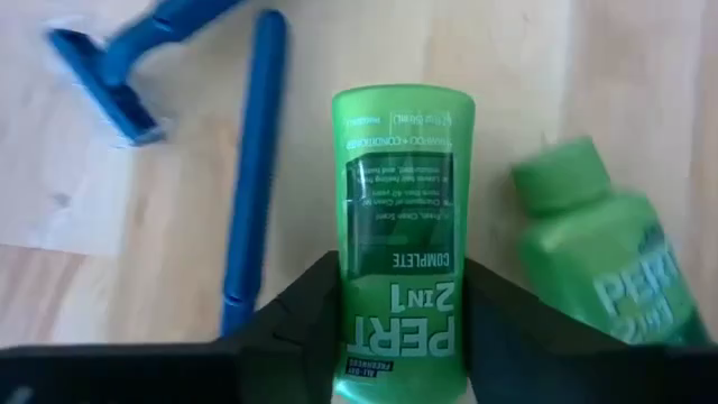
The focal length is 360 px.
### Checking: how far is the spot at pixel (35, 200) from my camera right now? Tell me briefly.
Approximately 11.4 cm.

### What's the distance from my viewpoint to the spot at pixel (114, 214)? Tell me briefly.
About 11.4 cm.

### For this image, determine the depth of the spot at pixel (699, 238). Answer in a sentence.
The camera is 12.1 cm from the spot at pixel (699, 238).

### Which one is more in the foreground, the spot at pixel (669, 171) or the spot at pixel (458, 167)? Answer in a sentence.
The spot at pixel (458, 167) is closer.

### I need the actual distance from the spot at pixel (27, 19) to the spot at pixel (699, 238), not the on-screen one. Tell me briefly.
Just about 23.2 cm.

